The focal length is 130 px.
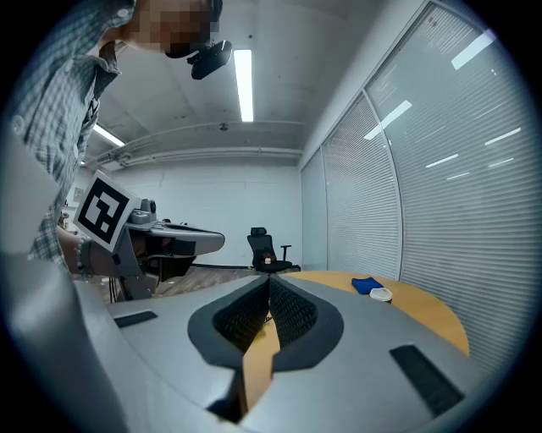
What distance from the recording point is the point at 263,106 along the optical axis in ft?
6.984

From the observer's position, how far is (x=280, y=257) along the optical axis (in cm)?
266.8

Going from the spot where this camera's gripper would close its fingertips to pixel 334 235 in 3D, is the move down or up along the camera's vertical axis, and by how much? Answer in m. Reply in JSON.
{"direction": "down", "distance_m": 0.225}

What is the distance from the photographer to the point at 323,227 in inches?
68.01

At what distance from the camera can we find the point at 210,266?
2.615 m

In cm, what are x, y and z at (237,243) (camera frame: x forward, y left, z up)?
(269.8, 73.5, -68.3)

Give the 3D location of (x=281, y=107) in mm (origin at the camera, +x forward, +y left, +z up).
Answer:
(2159, -215, 2151)

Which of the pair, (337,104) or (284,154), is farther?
(284,154)

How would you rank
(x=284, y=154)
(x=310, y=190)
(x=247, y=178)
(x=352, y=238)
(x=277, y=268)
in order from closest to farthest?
(x=352, y=238)
(x=277, y=268)
(x=310, y=190)
(x=284, y=154)
(x=247, y=178)

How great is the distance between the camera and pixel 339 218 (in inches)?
54.17

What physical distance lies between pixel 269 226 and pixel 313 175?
1370mm

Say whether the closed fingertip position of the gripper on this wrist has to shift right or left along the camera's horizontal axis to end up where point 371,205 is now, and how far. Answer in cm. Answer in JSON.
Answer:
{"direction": "right", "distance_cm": 85.3}

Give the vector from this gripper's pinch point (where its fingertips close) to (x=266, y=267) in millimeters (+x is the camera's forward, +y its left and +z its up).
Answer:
(1694, 63, -761)

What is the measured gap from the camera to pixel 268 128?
2551 millimetres

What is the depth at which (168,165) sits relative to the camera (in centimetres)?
275.9

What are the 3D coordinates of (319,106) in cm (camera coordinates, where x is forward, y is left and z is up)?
(161.3, -77.8, 169.9)

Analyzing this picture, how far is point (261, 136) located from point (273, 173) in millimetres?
980

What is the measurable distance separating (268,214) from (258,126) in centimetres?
197.1

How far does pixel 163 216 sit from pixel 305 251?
344.3 centimetres

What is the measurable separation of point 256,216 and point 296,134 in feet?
7.007

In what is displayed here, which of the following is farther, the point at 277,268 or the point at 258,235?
the point at 258,235

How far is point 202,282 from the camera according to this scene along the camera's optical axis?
1952 millimetres

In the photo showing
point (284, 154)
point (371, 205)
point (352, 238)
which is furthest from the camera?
point (284, 154)

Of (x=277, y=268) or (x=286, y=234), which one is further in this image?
(x=286, y=234)

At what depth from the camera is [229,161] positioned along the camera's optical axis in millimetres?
2853

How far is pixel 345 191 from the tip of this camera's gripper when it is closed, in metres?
1.445

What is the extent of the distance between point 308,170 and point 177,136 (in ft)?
11.017
